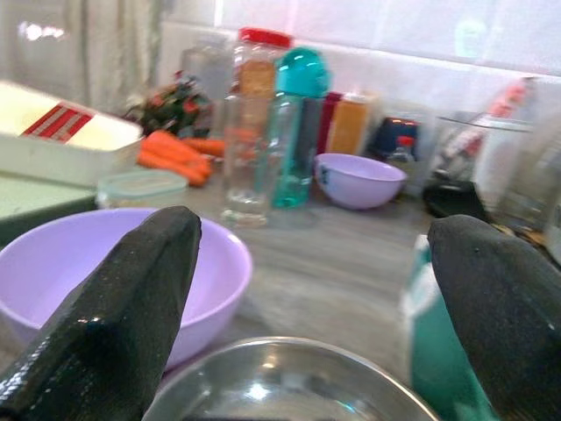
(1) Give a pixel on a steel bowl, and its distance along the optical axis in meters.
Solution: (x=280, y=385), 0.204 m
